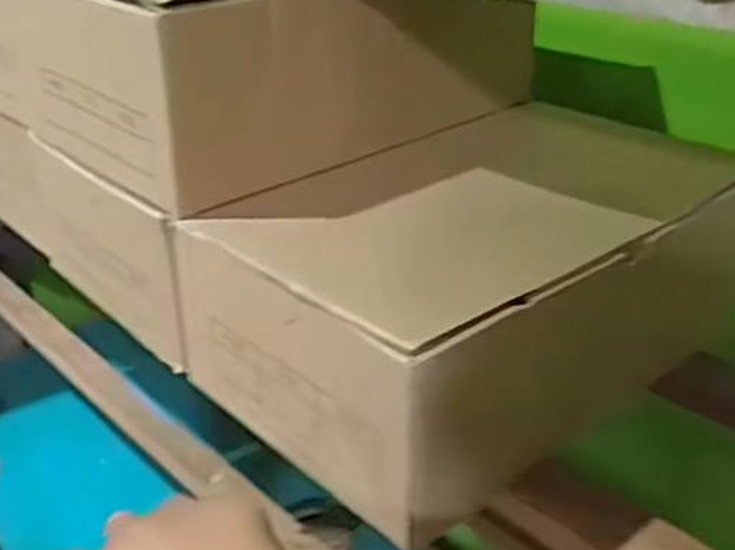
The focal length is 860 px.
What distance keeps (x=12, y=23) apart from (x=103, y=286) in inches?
7.34

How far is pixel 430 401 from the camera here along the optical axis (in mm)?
373

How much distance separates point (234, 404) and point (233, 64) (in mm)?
192

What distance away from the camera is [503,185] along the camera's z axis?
541 mm

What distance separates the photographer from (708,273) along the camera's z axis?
506 millimetres

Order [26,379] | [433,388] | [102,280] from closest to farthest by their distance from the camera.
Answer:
[433,388]
[102,280]
[26,379]

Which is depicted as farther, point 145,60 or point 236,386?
point 236,386

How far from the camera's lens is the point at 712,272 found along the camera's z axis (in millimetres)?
508

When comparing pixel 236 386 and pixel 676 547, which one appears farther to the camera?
pixel 236 386

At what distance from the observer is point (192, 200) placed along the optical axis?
0.473m

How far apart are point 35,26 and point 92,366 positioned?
414 millimetres

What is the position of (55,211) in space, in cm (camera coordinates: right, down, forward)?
(-23.1, -4.7, 62.0)

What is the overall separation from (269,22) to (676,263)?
0.836 ft

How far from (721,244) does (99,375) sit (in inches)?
23.47

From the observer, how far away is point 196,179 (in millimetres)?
471

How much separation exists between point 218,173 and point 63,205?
0.608ft

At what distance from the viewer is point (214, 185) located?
48.0 cm

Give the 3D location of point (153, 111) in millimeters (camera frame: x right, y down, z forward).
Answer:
(-115, -88, 453)

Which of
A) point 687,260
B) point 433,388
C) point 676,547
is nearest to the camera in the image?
point 433,388

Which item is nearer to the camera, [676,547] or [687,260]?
[676,547]

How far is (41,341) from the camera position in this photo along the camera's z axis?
35.97 inches

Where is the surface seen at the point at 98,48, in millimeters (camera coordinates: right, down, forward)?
(-152, -128, 477)

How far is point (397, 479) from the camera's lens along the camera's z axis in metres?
0.387
